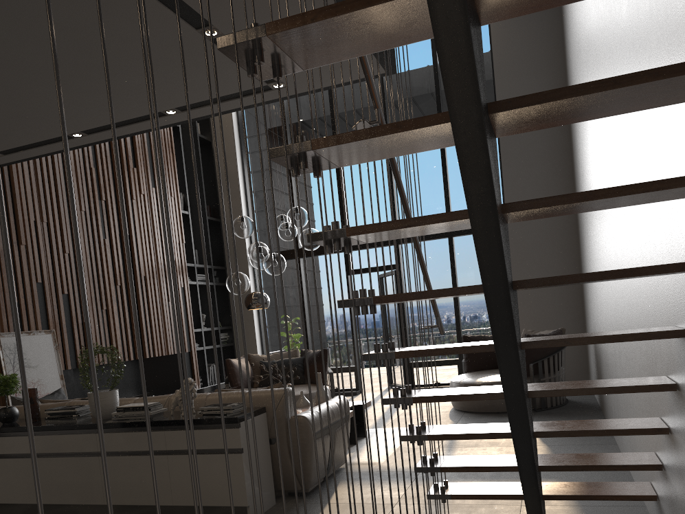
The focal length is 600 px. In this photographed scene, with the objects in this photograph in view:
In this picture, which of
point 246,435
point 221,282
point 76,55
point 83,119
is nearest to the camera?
point 246,435

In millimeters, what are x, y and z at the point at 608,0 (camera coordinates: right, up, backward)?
(1516, 1441, -3714)

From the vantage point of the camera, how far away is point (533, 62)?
29.8ft

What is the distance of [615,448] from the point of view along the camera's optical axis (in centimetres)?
470

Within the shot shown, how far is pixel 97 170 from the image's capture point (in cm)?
759

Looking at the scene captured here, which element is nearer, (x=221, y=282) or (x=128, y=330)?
(x=128, y=330)

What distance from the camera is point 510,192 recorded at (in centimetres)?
905

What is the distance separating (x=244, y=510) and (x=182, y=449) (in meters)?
0.58

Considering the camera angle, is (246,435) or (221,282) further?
(221,282)

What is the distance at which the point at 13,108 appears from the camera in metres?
3.63

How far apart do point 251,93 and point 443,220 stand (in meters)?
2.26

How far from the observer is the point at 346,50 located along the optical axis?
1703mm

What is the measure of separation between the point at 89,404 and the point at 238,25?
2828 millimetres

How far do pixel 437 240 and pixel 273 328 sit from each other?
3189 mm

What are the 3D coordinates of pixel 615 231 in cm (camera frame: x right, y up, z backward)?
(179, 16, -402)

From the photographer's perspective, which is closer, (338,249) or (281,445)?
(338,249)

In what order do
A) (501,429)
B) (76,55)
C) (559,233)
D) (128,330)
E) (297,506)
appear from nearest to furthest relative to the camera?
(297,506)
(501,429)
(76,55)
(128,330)
(559,233)

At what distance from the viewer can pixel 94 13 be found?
2.74 metres

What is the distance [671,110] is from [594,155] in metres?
3.23

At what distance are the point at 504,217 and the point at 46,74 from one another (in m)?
2.55

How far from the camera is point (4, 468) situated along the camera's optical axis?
436 cm

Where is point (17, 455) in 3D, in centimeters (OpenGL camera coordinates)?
(-244, -147, -432)

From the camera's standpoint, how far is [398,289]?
3.01 metres
